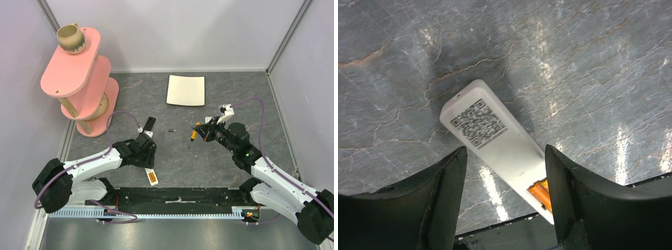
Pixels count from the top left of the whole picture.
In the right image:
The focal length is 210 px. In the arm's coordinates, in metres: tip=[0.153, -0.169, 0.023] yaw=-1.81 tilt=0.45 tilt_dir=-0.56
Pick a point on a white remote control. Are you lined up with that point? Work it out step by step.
White remote control: at (495, 137)
Going straight down, the gripper lands at: (504, 152)
Offset right in the picture ≈ -0.008 m
Offset up in the picture ≈ 0.015 m
Picture right, in the arm's axes = (cos(yaw), sin(yaw)) = (cos(-1.81), sin(-1.81)) = (-0.237, -0.972)
Picture up, in the arm's axes = (-sin(yaw), cos(yaw)) = (0.972, -0.237)
Move = offset right · picture right + offset up · picture up = -0.008 · (-0.237, -0.972) + 0.015 · (0.972, -0.237) = (0.016, 0.004) m
New position = tip + move = (0.153, -0.169) + (0.016, 0.004) = (0.169, -0.165) m
Length of the move = √(0.016² + 0.004²) = 0.016 m
Lined up (within 0.02 m)? 0.016 < 0.02, so yes
